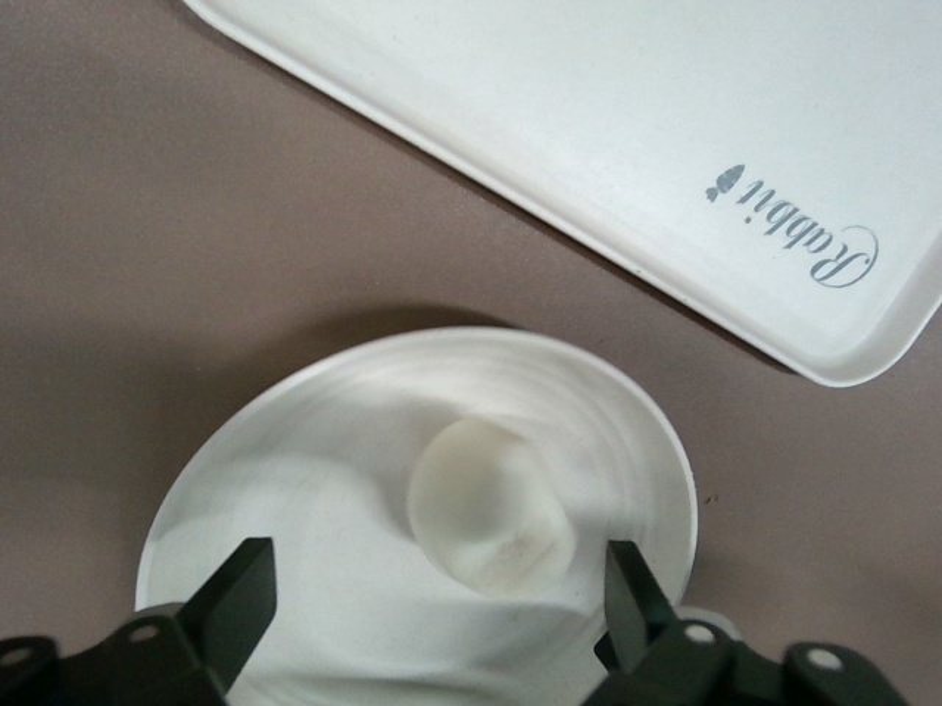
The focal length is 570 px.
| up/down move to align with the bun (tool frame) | 1.2 cm up. |
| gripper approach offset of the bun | 2.5 cm. |
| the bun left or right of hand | Right. |
